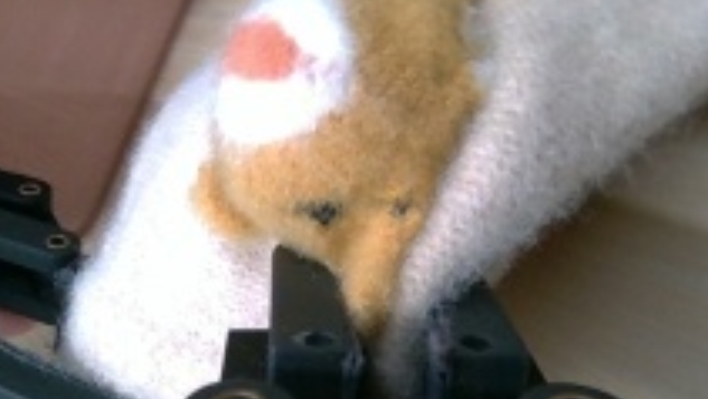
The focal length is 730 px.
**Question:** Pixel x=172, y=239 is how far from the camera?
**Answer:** It's about 11.2 centimeters away.

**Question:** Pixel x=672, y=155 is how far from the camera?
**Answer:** It's about 14.1 centimeters away.

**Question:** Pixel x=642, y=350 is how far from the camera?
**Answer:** It's about 13.3 centimeters away.

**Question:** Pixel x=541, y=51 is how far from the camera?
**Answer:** It's about 9.4 centimeters away.

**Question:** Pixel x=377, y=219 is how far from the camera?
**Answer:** It's about 9.3 centimeters away.

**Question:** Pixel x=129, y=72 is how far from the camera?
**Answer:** It's about 26.0 centimeters away.

